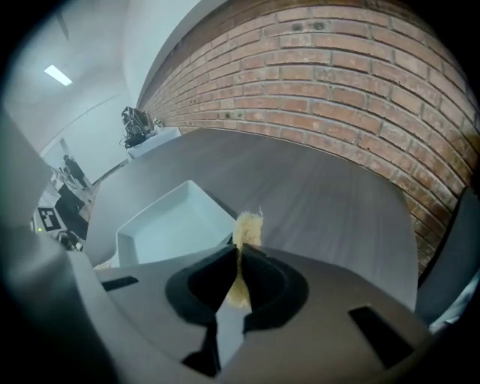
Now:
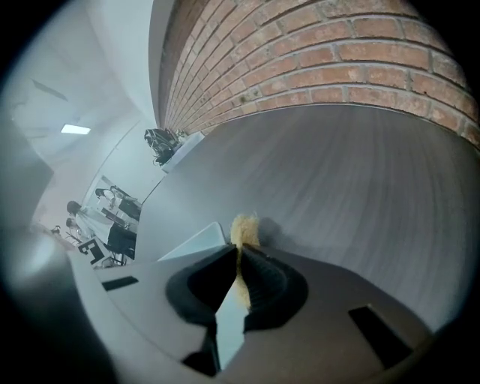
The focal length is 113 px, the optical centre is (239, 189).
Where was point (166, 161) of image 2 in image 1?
[134, 145]
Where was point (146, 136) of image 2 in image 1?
[124, 112]
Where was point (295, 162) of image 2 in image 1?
[252, 176]
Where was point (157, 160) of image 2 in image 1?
[126, 141]
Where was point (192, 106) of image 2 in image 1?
[180, 102]
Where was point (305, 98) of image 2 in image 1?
[275, 132]
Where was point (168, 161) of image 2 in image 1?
[137, 146]
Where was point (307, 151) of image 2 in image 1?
[262, 171]
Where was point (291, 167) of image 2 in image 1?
[248, 178]
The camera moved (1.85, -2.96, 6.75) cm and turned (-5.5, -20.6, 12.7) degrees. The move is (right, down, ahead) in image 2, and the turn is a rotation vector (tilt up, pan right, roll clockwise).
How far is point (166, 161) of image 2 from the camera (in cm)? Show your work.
In image 1: (134, 145)
Lens distortion: too large to triangulate
Depth ≈ 108.4 cm
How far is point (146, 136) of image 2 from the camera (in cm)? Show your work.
In image 1: (124, 112)
Lens distortion: too large to triangulate
Depth ≈ 105.8 cm
